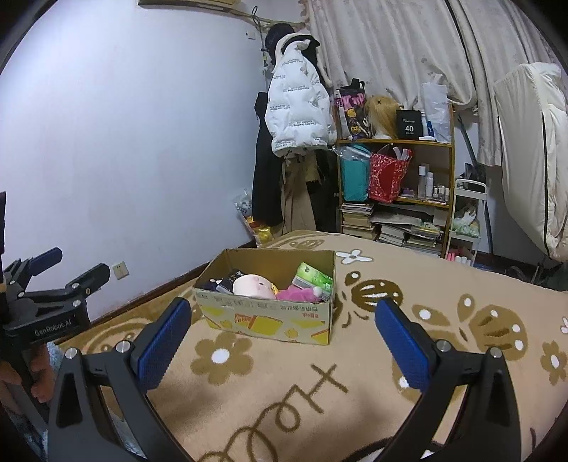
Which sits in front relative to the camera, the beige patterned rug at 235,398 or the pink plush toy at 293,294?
beige patterned rug
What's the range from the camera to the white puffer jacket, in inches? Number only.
38.5
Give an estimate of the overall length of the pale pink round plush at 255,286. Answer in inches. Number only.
2.7
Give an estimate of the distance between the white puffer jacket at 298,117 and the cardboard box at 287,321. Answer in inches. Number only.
38.2
